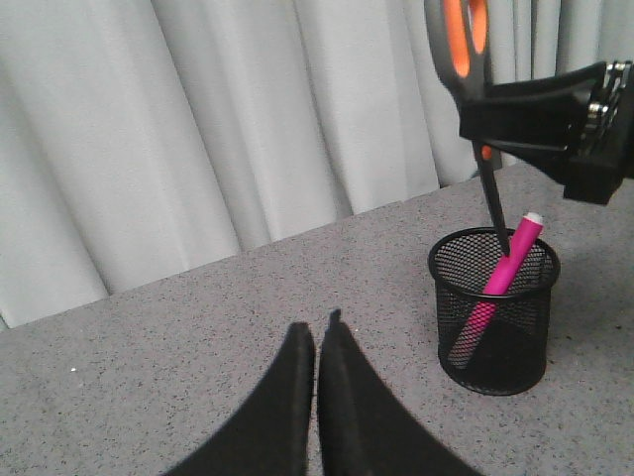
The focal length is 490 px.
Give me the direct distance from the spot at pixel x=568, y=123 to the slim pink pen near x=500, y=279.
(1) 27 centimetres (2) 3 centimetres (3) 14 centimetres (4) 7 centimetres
3
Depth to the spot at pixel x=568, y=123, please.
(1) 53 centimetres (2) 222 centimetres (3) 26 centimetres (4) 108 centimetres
3
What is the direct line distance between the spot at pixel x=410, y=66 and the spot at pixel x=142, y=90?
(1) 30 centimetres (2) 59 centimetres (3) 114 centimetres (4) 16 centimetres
1
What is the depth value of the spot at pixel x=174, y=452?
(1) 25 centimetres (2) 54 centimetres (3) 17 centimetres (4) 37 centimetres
4
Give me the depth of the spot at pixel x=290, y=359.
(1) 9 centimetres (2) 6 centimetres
1
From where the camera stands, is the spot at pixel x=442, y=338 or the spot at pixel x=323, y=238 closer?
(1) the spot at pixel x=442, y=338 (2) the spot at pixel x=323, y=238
1
